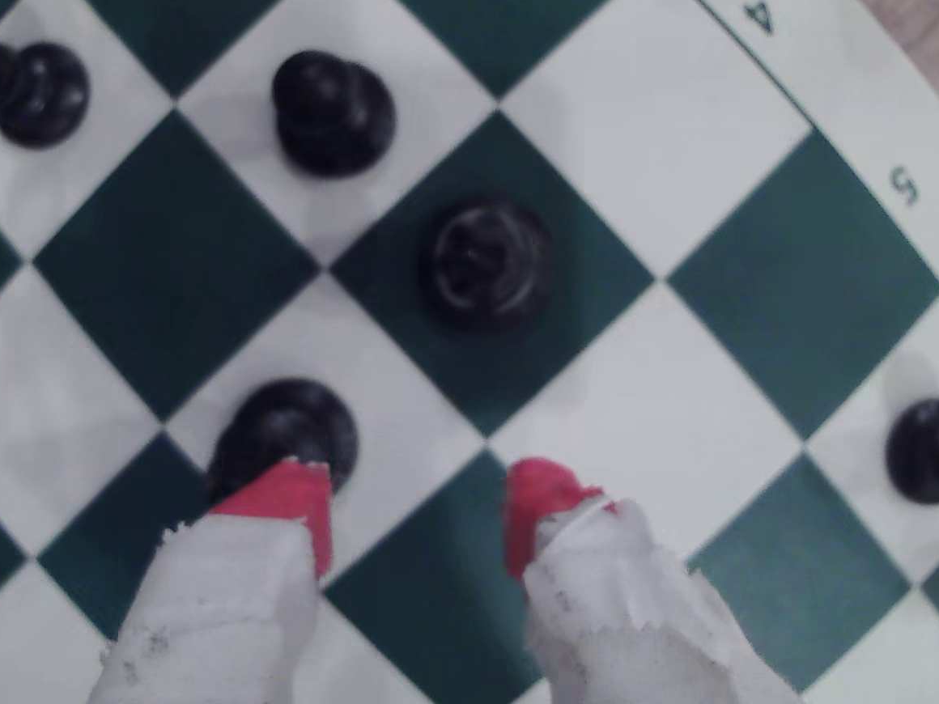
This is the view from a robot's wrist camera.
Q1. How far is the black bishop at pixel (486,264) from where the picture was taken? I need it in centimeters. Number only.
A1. 13.5

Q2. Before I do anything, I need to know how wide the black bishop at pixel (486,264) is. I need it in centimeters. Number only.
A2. 1.8

